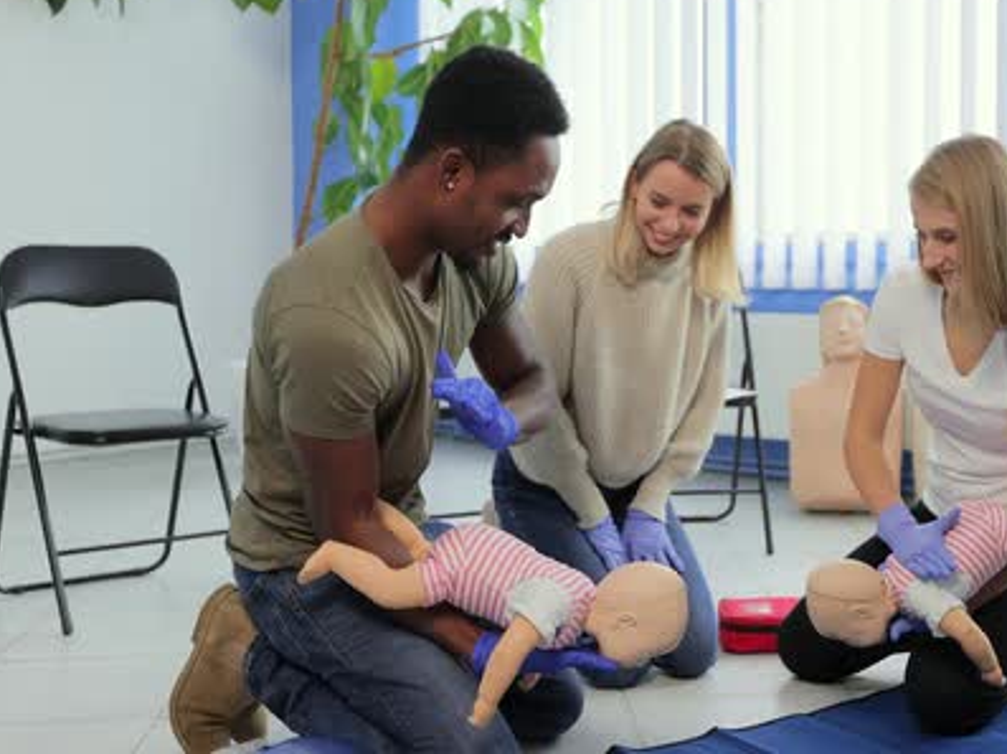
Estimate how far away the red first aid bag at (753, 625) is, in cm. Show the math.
Edges: (717, 603), (797, 603)
Actual size ~ 15.0 cm
Size in pixels = 797 - 717 = 80 px
Focal length ~ 1370 px
Distance from the camera = focal length * actual size / size in pixels = 1370 * 15.0 / 80 = 256.9 cm
